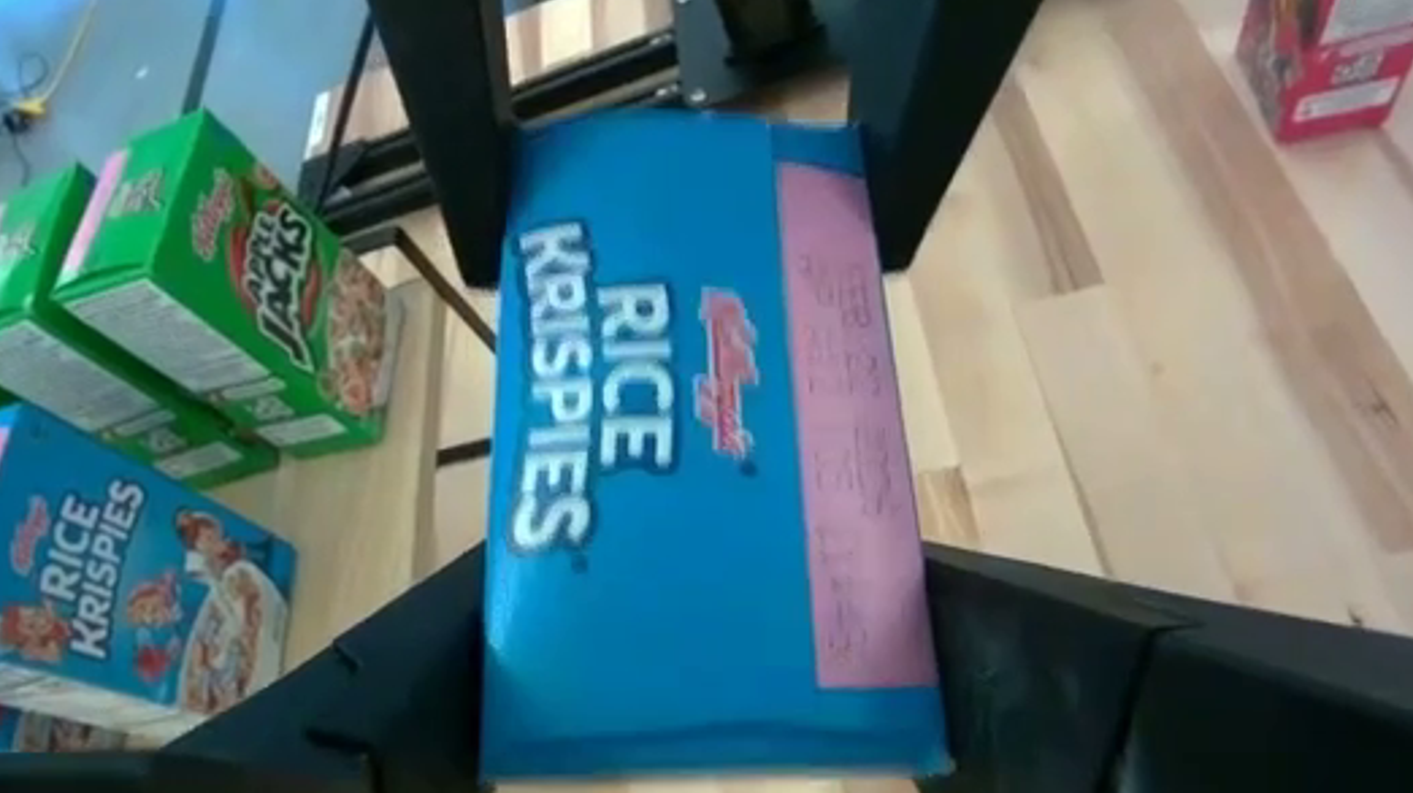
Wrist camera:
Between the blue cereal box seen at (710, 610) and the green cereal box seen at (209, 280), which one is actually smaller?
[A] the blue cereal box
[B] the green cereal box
A
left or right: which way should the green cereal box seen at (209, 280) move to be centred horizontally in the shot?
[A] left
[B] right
B
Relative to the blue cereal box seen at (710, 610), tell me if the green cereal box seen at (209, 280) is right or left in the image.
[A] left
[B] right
A
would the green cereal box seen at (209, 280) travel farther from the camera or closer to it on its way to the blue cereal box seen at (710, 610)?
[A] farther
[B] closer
B
